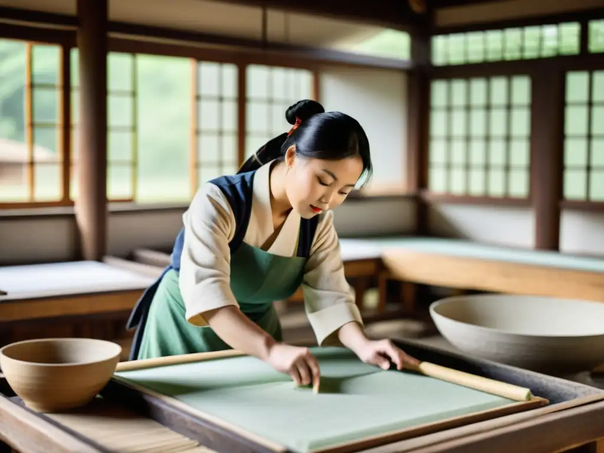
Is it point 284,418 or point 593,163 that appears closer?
point 284,418

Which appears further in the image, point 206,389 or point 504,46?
point 504,46

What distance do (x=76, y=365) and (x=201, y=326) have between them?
1.53ft

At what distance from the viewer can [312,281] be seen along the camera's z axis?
7.06 feet

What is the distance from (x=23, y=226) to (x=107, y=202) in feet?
1.77

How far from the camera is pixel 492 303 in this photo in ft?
8.14

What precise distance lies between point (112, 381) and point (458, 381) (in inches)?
29.7

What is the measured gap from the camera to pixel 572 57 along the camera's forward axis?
5.90 m

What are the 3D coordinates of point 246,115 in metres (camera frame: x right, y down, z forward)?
(-0.43, -0.87, 6.14)

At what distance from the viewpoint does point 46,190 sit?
1554 cm

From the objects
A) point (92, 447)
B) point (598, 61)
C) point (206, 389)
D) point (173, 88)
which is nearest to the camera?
point (92, 447)

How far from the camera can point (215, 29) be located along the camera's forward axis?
224 inches

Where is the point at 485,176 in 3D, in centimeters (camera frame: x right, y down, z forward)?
(155, -43, 667)

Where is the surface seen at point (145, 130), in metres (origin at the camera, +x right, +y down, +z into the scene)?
(-3.63, -2.23, 18.34)

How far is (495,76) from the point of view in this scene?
6.46 metres

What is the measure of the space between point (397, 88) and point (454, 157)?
0.82 meters

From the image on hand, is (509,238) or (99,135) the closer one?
(99,135)

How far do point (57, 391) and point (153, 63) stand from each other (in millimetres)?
17001

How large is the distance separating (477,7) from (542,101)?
3.27 feet

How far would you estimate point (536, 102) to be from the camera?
243 inches

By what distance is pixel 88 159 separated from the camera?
4.93 meters

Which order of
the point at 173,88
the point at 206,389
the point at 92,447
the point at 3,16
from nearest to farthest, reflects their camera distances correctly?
1. the point at 92,447
2. the point at 206,389
3. the point at 3,16
4. the point at 173,88

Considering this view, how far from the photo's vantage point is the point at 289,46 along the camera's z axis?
19.8 feet
